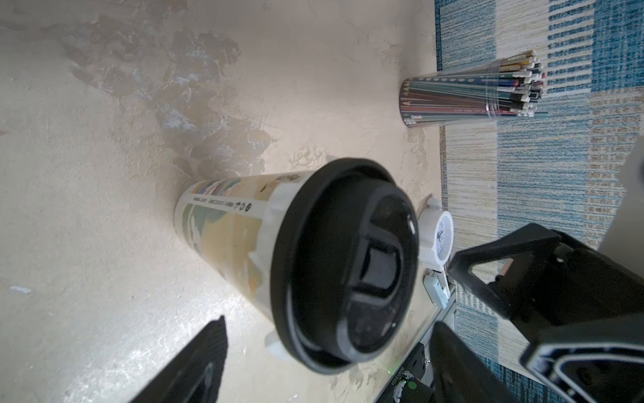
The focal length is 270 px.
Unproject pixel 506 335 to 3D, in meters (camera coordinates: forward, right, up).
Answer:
(0.667, 0.452, -0.303)

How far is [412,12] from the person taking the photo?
45.1cm

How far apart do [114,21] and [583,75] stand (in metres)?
0.667

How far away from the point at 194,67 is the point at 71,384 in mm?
232

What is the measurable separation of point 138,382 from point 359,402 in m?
0.332

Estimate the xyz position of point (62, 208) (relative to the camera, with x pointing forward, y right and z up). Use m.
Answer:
(0.181, -0.169, -0.004)

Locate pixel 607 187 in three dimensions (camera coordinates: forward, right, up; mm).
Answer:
(468, 512, 23)

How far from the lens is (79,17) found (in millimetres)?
175

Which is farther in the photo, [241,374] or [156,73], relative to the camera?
[241,374]

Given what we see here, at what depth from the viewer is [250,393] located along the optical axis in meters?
0.295

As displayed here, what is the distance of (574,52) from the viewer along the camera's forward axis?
0.450 meters

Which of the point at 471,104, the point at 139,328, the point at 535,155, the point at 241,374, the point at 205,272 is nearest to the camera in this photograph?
the point at 139,328

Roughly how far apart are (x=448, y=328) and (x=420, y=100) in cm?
41.8

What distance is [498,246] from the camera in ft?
0.619

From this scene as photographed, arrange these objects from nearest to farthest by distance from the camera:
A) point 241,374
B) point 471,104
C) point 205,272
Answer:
1. point 205,272
2. point 241,374
3. point 471,104

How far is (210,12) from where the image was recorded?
0.229m

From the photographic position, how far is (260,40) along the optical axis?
0.263 meters

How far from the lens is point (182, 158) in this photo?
0.742 feet

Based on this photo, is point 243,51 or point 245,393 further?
point 245,393

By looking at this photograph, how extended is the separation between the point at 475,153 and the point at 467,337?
468 mm

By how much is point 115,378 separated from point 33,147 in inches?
6.34

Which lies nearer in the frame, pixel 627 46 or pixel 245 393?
pixel 245 393

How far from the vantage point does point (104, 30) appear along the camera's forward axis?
0.184m
